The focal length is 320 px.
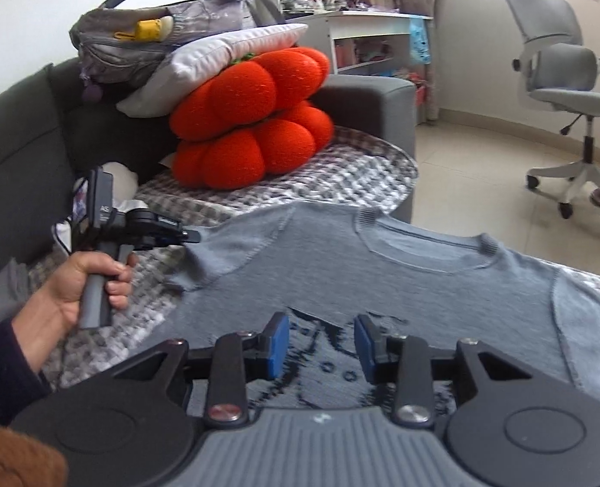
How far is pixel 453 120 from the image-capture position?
188.7 cm

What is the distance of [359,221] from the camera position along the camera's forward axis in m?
0.435

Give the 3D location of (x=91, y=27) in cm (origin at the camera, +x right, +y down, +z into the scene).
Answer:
(-47.1, -47.2, 47.3)

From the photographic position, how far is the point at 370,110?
0.665 meters

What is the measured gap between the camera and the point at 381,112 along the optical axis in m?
0.653

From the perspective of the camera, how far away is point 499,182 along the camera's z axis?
125.4 centimetres

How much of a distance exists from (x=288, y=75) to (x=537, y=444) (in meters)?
0.620

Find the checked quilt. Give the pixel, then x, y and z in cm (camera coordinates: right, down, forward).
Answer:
[352, 172], at (10.4, -14.3, 63.1)

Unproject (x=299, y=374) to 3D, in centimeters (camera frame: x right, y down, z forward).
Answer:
(-0.1, 11.8, 27.4)

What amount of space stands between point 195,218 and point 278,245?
197mm

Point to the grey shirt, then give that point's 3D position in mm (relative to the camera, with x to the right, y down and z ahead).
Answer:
(404, 284), at (113, 45, 336)

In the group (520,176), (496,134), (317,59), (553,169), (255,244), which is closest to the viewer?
(255,244)

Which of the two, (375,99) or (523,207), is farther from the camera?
(523,207)

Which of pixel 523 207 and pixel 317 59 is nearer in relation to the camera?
pixel 317 59

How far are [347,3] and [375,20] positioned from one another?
0.459 metres

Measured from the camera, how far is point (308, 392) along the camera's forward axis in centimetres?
25.8

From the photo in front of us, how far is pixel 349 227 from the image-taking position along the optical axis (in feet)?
1.406

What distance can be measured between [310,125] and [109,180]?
434 mm

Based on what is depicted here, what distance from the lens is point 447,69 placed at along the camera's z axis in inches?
67.51
